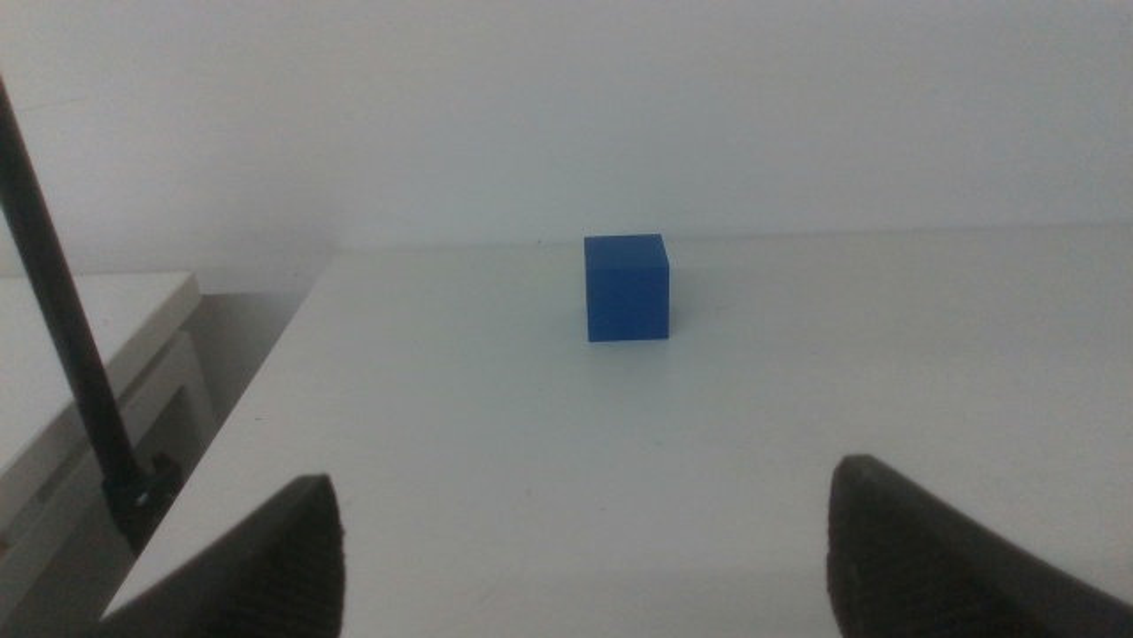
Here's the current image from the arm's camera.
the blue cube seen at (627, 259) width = 4.9 cm
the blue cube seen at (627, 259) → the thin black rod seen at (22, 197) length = 33.0 cm
